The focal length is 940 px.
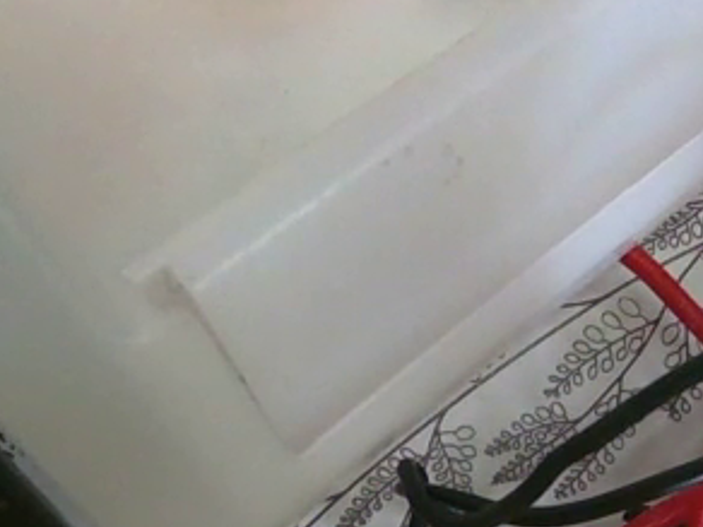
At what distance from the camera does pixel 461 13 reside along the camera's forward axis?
0.135 m

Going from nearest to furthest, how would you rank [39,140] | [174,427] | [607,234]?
1. [174,427]
2. [607,234]
3. [39,140]

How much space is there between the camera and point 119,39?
0.129 meters

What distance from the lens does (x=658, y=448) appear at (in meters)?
0.115

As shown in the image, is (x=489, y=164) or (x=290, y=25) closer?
(x=489, y=164)

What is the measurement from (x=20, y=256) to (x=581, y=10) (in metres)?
0.052

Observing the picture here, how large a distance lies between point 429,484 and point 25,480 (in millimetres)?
55

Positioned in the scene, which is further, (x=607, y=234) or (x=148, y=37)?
(x=148, y=37)

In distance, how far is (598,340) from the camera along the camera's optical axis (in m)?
0.120

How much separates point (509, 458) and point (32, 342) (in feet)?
0.223

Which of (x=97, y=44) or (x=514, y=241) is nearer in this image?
(x=514, y=241)

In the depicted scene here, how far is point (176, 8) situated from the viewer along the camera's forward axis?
0.432ft

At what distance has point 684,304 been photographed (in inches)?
4.68

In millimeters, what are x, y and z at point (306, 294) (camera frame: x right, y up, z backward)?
(-3, -3, -74)

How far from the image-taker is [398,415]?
8.1 centimetres

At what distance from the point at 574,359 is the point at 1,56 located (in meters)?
0.084

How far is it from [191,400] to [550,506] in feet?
0.166

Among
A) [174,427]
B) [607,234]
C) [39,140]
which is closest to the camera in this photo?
[174,427]

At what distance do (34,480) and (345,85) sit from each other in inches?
3.00

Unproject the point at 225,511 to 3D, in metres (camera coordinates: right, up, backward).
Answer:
(-0.010, -0.020, -0.073)

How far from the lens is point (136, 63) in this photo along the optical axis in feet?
0.420

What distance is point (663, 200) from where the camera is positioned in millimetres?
93

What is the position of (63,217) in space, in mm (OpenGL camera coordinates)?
(-35, 5, -119)
